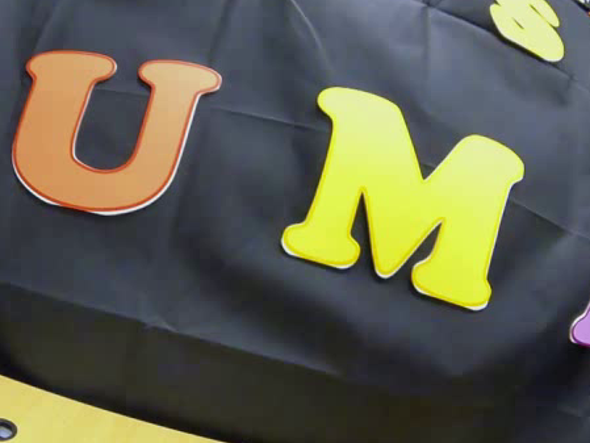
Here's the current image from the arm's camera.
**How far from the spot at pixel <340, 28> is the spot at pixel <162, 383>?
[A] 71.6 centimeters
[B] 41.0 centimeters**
A

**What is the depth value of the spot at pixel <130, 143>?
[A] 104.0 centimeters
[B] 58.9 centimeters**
B

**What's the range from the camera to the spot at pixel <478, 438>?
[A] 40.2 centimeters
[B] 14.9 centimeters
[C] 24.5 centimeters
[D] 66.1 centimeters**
D

